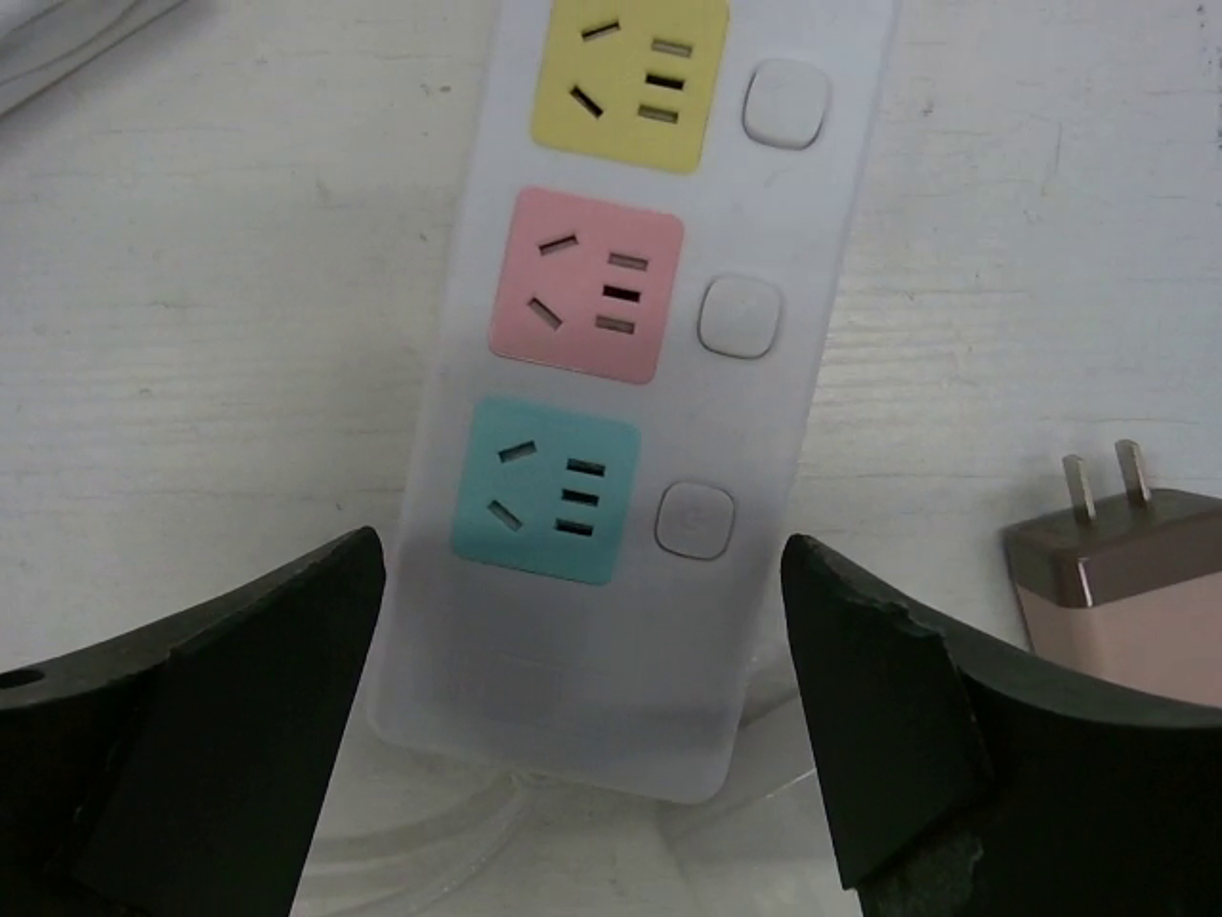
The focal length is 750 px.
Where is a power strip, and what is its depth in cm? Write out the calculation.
Location: (669, 163)
Edges: (442, 330), (809, 406)
Span in pixels = sqrt((809 - 442)^2 + (406 - 330)^2) = 375 px
Real span: about 7.5 cm
Distance = focal length * real span / span in pixels = 750 * 7.5 / 375 = 15.0 cm
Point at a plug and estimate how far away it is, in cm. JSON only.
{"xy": [1117, 574], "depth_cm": 15.6}
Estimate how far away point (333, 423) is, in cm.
18.2
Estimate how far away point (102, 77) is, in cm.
17.5
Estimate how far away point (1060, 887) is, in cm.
6.4
